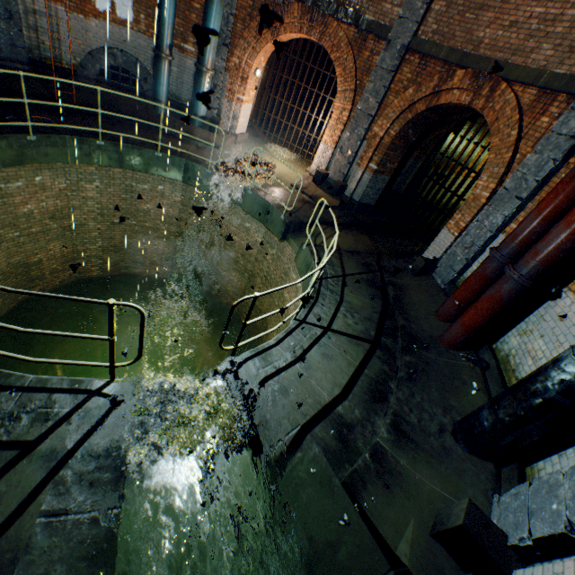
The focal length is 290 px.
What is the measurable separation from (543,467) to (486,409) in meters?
0.73

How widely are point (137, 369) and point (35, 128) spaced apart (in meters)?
11.0

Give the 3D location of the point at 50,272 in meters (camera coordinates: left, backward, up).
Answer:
(7.55, -9.17, 0.47)

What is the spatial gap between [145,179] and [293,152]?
728 centimetres

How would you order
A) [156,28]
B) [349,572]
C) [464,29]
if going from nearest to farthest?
1. [349,572]
2. [464,29]
3. [156,28]

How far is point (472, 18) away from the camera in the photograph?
7031 millimetres

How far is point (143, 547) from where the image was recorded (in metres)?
2.50

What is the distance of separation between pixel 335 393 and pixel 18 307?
33.2 ft

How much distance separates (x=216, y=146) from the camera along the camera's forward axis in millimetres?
10195

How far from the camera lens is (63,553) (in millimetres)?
2215

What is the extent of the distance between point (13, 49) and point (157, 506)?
1162 cm

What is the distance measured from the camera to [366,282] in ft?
22.8

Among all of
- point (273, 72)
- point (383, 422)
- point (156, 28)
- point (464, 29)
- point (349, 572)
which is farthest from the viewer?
point (273, 72)

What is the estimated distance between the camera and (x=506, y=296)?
4773 millimetres

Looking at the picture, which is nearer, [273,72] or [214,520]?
[214,520]

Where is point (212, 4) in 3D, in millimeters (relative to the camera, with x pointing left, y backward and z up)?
(2230, -8547, 8427)

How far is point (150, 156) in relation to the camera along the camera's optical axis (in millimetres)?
8375

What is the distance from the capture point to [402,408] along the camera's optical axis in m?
4.28

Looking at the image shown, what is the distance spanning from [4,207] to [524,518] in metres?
11.1

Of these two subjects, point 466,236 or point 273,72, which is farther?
point 273,72

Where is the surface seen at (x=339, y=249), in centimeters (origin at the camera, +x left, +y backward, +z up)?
(-143, -798, 106)

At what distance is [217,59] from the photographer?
9.69m

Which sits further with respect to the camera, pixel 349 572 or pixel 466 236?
pixel 466 236
